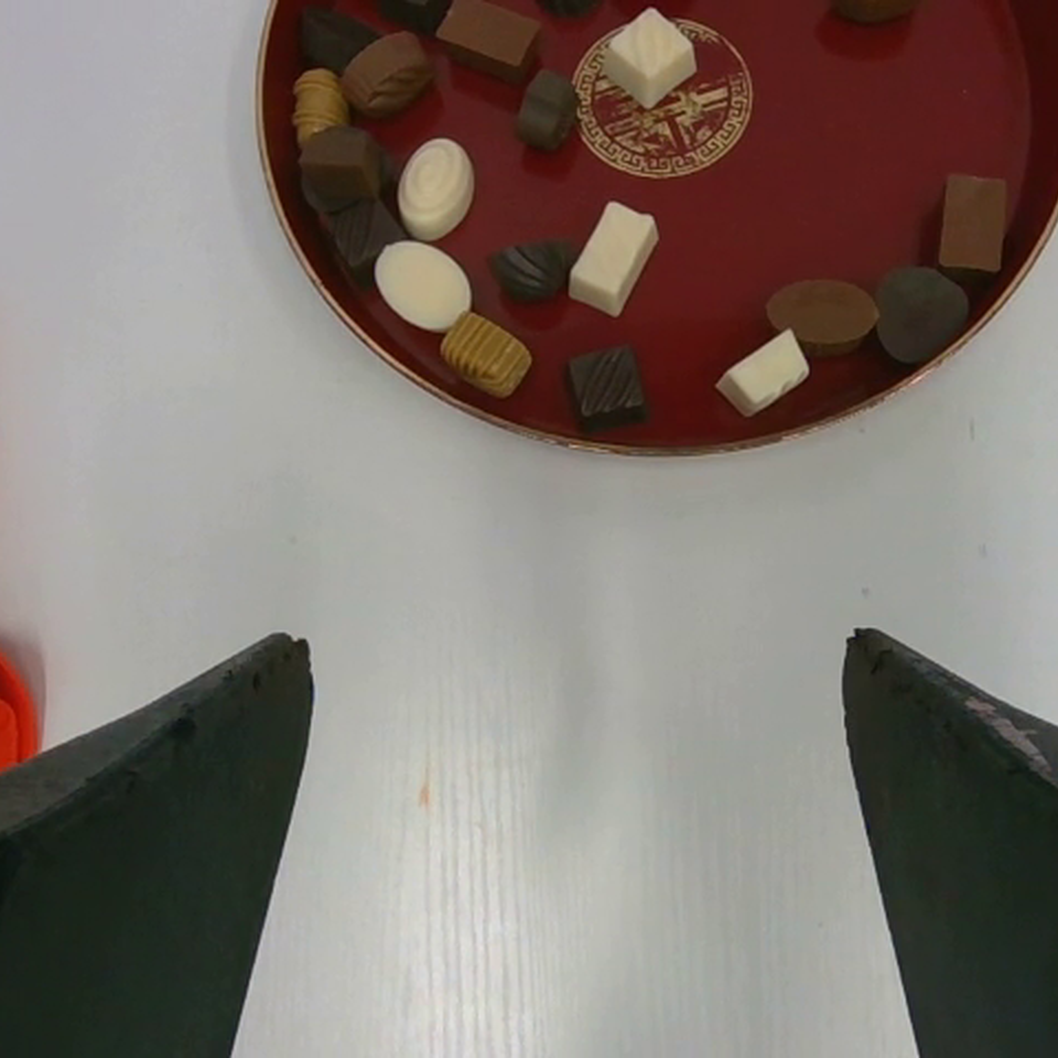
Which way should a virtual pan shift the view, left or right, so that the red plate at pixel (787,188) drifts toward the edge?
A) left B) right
A

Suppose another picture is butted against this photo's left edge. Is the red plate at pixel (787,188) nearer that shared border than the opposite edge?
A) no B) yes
A

